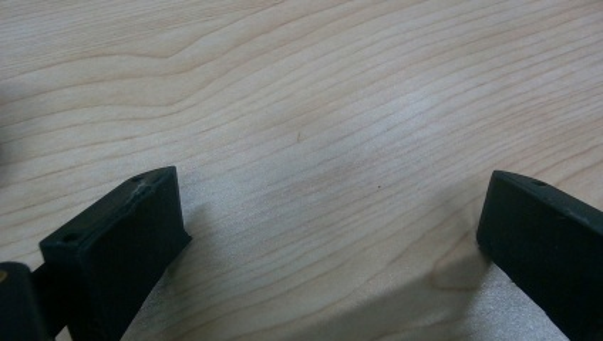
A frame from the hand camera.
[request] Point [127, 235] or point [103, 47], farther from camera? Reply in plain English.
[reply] Point [103, 47] is deeper.
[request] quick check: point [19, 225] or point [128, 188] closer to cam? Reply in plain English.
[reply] Point [128, 188] is the nearer one.
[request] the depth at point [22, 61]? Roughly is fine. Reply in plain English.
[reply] Roughly 13 cm.
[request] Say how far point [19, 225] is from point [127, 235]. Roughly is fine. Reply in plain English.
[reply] About 6 cm.
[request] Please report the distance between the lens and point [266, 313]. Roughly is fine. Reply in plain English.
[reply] I'd say 9 cm.
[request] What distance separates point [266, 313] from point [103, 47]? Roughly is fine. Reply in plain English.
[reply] 13 cm
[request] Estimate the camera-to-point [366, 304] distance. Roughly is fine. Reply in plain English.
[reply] Somewhere near 9 cm.
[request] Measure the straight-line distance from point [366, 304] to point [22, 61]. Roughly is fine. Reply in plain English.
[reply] Around 16 cm.
